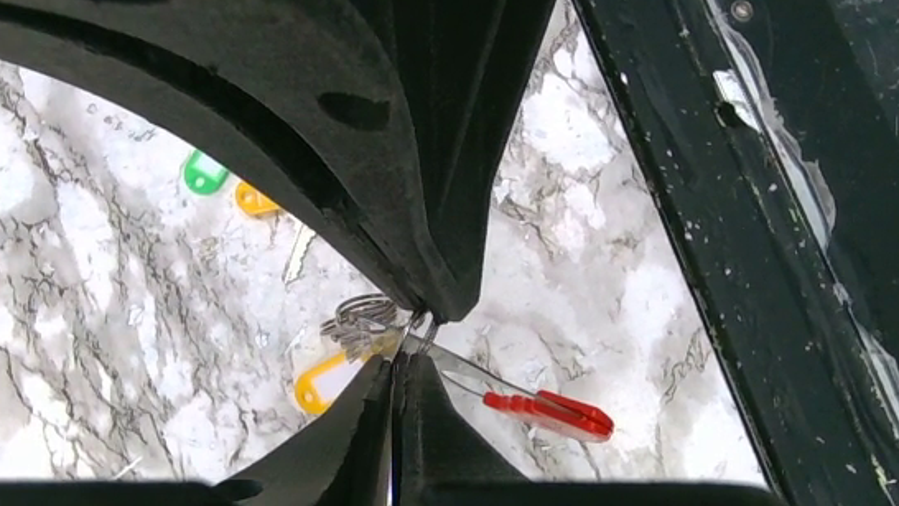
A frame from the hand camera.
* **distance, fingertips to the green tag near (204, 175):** 0.24 meters
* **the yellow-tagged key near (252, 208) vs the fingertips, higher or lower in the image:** higher
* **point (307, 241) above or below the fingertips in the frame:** above
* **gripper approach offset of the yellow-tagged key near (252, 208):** 0.17 meters
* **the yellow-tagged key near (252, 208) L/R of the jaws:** left
